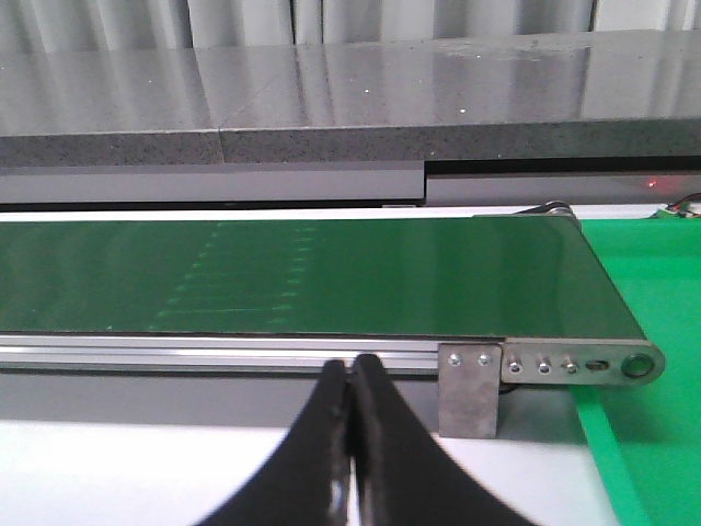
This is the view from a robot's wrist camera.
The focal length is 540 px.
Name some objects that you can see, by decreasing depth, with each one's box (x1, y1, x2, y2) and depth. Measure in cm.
- green conveyor belt: [0, 216, 642, 339]; 34.7 cm
- bright green mat: [573, 219, 701, 526]; 31.1 cm

